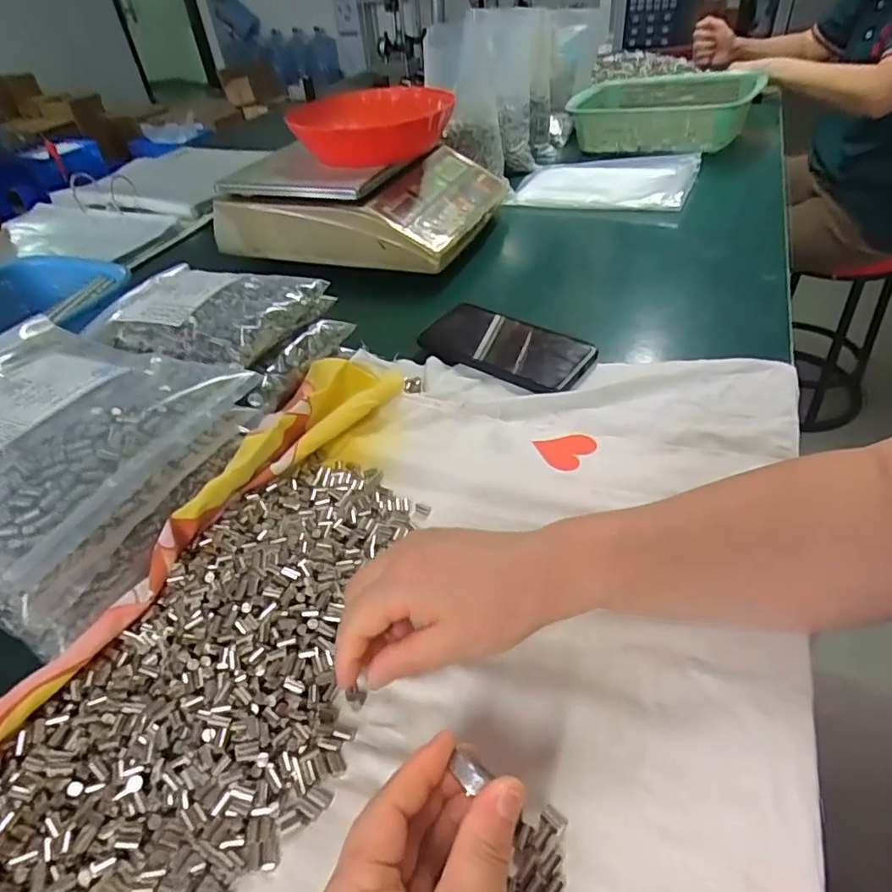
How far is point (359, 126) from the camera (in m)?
0.699
